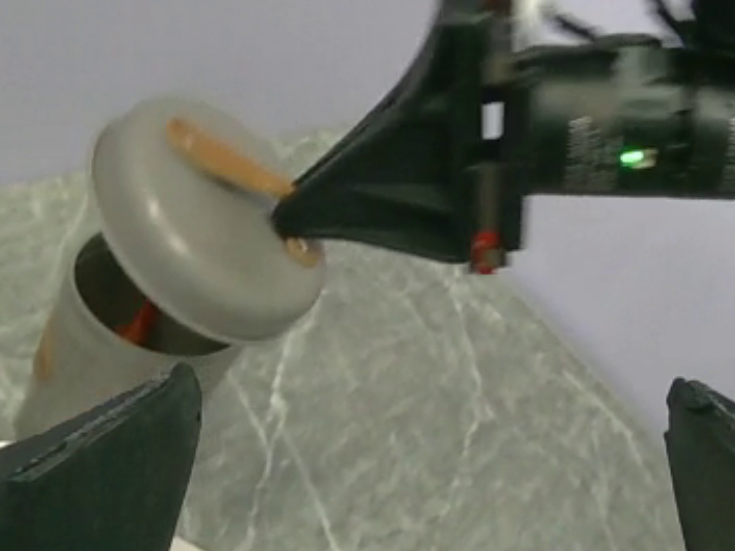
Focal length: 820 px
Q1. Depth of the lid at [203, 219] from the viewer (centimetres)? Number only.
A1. 31.4

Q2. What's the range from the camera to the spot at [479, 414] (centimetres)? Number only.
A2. 76.2

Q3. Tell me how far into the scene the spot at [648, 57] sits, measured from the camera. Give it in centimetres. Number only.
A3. 28.0

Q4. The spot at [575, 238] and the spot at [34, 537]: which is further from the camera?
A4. spot at [575, 238]

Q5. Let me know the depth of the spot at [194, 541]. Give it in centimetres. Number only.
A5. 55.3

